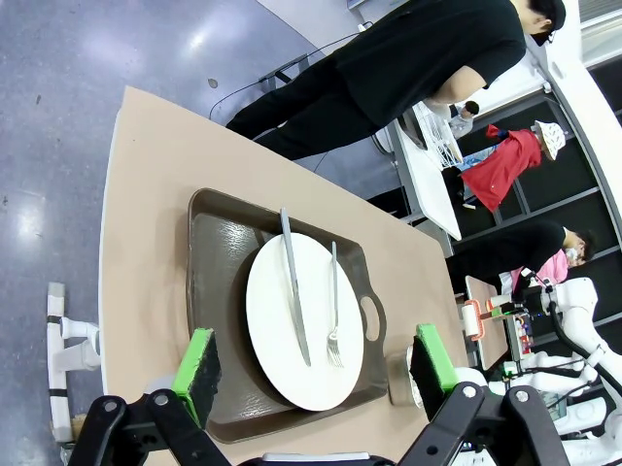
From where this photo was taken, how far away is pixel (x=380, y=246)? 79.9 centimeters
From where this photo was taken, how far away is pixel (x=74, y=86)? 116.9 centimeters
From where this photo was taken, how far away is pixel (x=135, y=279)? 32.2 centimeters
